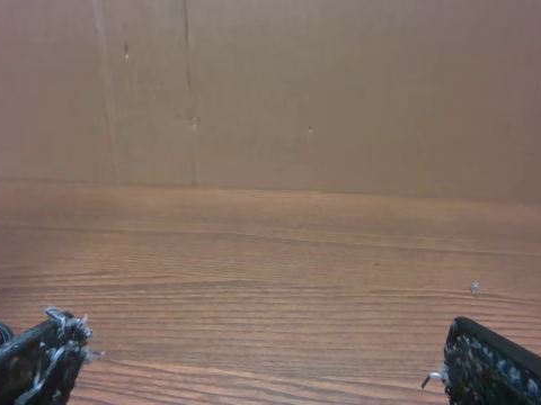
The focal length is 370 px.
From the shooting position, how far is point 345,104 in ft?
1.890

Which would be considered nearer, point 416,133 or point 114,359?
point 114,359

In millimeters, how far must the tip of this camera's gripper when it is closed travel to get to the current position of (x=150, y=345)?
272

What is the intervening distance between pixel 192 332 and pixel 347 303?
0.159 metres

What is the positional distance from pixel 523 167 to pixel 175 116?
0.580 m

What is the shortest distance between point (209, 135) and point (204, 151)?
29 millimetres

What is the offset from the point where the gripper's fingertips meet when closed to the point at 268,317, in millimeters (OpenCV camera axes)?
(-1, 79, 265)

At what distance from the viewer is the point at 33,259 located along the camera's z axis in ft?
1.456

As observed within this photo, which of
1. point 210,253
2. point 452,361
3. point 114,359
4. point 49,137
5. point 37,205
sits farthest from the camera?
point 49,137

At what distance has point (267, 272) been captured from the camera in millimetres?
425

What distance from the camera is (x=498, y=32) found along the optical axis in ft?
1.694

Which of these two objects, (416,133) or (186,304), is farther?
(416,133)

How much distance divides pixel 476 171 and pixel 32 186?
0.773m

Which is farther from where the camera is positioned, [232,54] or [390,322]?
[232,54]

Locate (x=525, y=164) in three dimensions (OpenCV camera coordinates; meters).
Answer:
(0.418, -0.062, 0.594)

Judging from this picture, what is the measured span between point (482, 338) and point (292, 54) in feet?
1.757

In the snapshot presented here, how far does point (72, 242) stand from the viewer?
1.574 feet

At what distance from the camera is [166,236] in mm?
497

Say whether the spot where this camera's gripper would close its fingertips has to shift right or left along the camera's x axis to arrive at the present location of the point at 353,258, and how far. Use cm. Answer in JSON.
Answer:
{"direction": "right", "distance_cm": 10.4}

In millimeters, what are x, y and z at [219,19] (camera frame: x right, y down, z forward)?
(-76, -273, 540)

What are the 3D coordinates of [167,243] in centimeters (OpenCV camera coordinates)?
(-13.6, 5.4, 48.2)

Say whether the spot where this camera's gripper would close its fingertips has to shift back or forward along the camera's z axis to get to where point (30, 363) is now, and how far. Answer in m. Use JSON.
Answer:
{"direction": "back", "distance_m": 0.022}

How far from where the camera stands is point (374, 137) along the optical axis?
23.41 inches

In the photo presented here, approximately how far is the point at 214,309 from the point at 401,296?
19.8 centimetres

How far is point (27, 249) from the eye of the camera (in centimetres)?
46.5

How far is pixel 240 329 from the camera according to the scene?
1.134ft

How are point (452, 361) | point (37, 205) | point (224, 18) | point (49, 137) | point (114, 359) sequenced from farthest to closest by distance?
point (49, 137) → point (37, 205) → point (224, 18) → point (114, 359) → point (452, 361)
